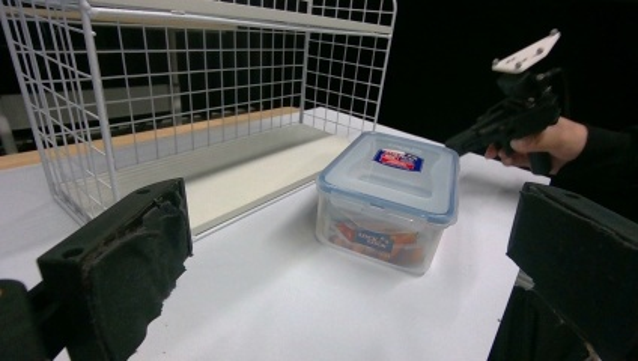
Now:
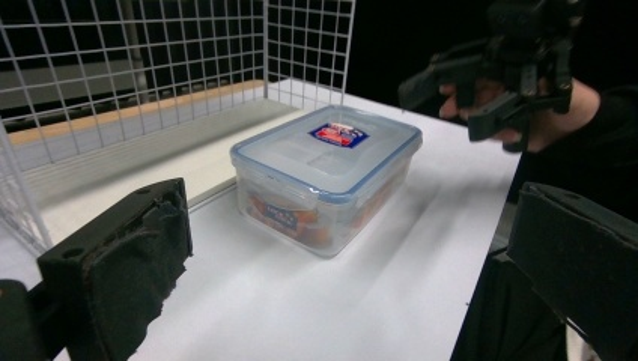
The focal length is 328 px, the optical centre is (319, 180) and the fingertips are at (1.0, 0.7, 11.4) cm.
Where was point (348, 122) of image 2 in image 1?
[396, 148]
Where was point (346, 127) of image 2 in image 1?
[399, 152]
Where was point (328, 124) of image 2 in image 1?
[382, 150]
